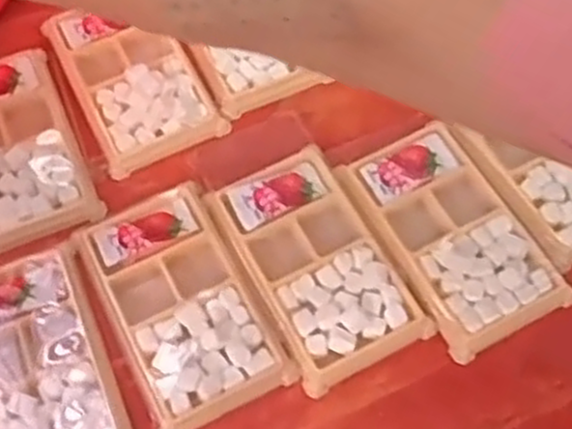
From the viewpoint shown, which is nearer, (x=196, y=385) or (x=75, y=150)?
(x=196, y=385)

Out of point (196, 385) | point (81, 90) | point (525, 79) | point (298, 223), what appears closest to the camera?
point (525, 79)

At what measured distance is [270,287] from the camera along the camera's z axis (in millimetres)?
433

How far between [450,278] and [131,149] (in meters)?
0.208

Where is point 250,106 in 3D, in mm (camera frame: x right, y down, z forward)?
(-23, -70, 498)

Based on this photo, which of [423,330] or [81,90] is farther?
[81,90]

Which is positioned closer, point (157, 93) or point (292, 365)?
point (292, 365)

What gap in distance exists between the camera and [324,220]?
452 millimetres

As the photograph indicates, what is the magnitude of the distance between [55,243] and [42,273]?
1.07 inches

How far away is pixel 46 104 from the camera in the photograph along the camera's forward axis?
493 mm

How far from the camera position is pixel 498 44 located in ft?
0.821

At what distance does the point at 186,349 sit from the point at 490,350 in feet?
0.550

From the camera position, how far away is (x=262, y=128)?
1.620 feet

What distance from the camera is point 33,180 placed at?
464mm

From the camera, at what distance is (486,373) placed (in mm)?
417

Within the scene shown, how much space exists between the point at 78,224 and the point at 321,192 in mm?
148

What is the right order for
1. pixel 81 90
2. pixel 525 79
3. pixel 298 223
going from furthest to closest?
pixel 81 90, pixel 298 223, pixel 525 79

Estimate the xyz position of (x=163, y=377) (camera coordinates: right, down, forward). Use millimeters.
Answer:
(-65, 87, 409)

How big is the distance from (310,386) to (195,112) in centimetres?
18.6

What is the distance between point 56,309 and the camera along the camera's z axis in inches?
16.81

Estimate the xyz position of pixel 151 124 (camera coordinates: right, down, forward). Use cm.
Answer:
(-8.5, -5.7, 47.9)

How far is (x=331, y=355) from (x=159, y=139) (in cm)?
17.0

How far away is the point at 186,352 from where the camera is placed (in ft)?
1.362
